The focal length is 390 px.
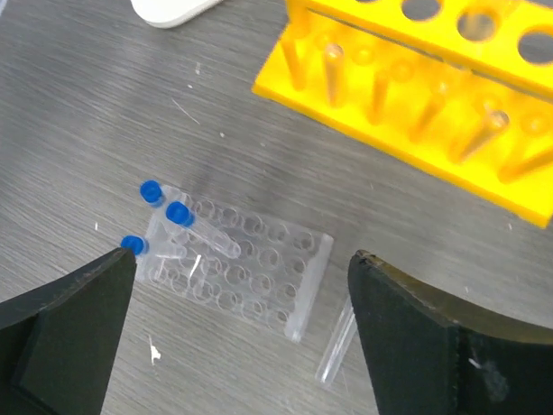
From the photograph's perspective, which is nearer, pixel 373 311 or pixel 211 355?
pixel 373 311

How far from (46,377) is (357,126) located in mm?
260

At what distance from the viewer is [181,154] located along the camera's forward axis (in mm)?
331

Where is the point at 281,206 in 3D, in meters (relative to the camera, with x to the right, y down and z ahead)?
(0.003, -0.001, 0.311)

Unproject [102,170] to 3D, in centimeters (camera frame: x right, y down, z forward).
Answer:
(-15.8, -3.3, 34.3)

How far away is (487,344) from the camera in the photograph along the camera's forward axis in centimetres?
6.8

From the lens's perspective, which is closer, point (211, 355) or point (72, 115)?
point (211, 355)

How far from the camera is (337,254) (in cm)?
29.8

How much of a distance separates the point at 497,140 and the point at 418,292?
0.724ft

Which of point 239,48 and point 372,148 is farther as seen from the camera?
point 239,48

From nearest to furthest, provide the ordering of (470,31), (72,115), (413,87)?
(470,31) → (413,87) → (72,115)

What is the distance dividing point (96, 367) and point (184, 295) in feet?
0.68

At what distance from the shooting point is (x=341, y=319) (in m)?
0.29

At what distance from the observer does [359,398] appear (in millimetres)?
281

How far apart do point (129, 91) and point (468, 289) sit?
0.32 metres

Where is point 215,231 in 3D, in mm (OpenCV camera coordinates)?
(-50, 19, 313)

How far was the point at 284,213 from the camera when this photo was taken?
30.9 centimetres

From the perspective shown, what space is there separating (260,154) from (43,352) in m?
0.25

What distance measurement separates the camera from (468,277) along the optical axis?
281mm

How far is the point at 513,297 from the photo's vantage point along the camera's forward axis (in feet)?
0.90

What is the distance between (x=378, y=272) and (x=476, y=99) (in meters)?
0.22

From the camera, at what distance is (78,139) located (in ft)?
1.15

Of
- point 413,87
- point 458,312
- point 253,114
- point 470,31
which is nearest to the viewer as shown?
point 458,312
